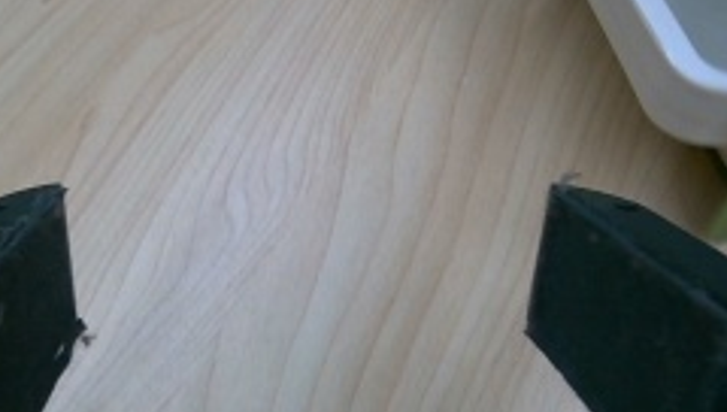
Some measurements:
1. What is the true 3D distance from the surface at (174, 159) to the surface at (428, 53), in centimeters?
10.2 centimeters
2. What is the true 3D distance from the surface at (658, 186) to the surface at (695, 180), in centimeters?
1.1 centimeters
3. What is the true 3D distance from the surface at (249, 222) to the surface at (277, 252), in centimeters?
1.5 centimeters
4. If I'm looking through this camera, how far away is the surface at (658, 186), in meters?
0.222 meters
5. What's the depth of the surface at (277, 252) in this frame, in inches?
8.4 inches
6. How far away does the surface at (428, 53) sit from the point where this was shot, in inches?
10.1 inches
